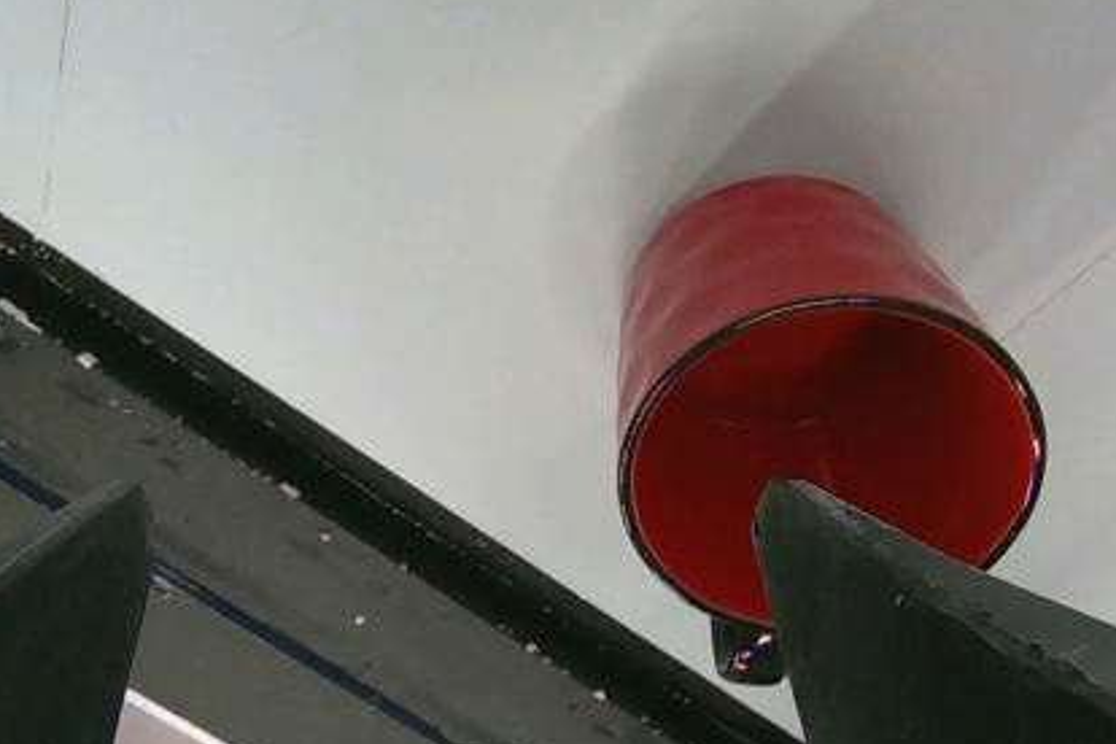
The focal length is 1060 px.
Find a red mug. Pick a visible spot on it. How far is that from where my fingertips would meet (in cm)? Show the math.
Where the fingertips would meet: pixel (451, 498), depth: about 14.9 cm
Red mug: pixel (799, 343), depth: about 29.6 cm
Forward = object depth - fingertip depth = 29.6 - 14.9 = 14.7 cm
Right of the fingertips: about 9.6 cm
Down from the fingertips: about -2.7 cm
Total distance = sqrt(forward^2 + right^2 + down^2) = sqrt(14.7^2 + 9.6^2 + (-2.7)^2) = 17.8 cm
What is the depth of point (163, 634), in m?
0.38
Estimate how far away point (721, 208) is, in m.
0.27
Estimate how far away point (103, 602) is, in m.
0.13
